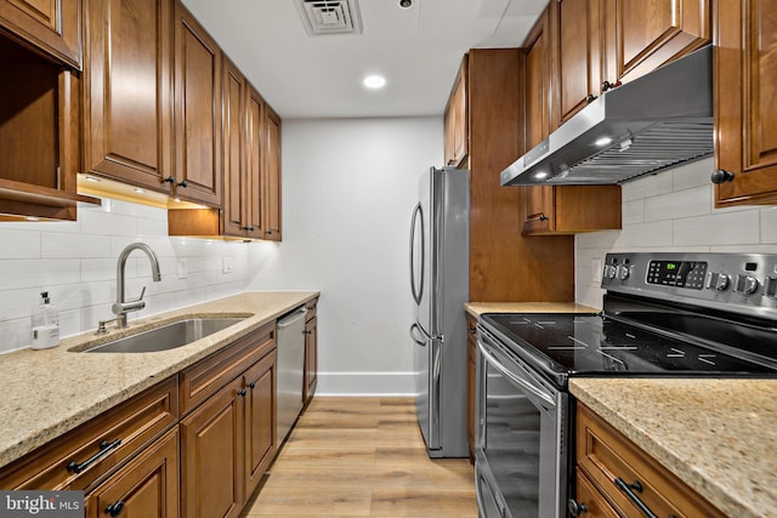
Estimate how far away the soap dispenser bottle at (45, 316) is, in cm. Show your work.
Opposite edges: (45, 291), (45, 349)
True size: about 20.5 cm
Size in pixels = 349 - 291 = 58 px
Focal length: about 390 px
Distance = focal length * true size / size in pixels = 390 * 20.5 / 58 = 137.8 cm
